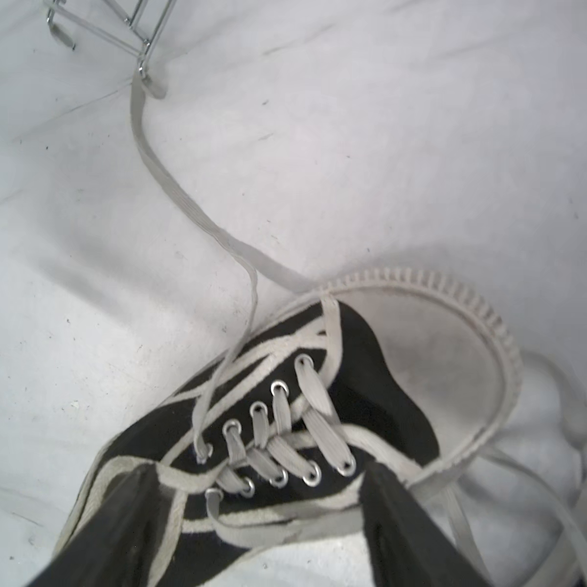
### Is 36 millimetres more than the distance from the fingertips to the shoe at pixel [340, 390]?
no

